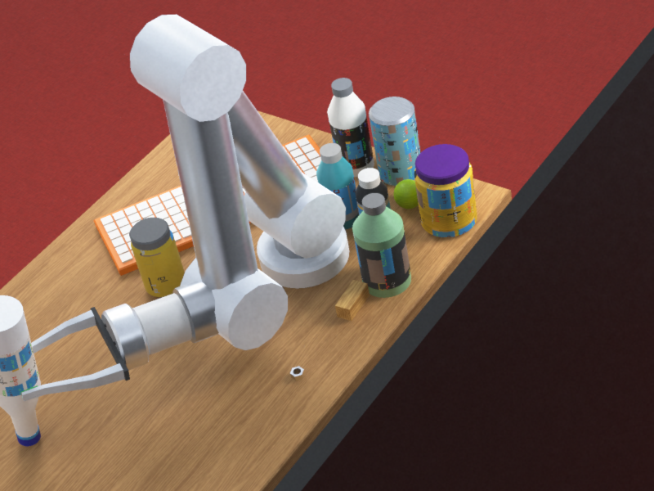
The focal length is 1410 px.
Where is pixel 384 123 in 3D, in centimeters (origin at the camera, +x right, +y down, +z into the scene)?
(8.2, -17.3, 200.3)

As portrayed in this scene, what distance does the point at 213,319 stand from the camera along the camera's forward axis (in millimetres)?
1788

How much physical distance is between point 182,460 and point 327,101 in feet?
6.97

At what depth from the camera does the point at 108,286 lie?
79.47 inches

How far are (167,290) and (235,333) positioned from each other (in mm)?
219

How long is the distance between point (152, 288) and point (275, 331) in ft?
0.75

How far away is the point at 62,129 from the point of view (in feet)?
12.67

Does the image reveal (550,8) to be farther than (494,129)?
Yes

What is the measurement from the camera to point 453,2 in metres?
4.03

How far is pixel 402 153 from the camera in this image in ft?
6.68

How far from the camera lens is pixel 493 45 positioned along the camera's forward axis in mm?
3843

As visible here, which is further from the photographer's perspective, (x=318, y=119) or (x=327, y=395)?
(x=318, y=119)

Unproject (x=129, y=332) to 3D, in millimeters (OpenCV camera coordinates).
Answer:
(-245, 108, 1746)

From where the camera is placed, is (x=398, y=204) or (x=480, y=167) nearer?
(x=398, y=204)

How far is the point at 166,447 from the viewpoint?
1.78 m

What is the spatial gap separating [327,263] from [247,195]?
144 mm

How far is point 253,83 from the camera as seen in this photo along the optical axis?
3886 millimetres
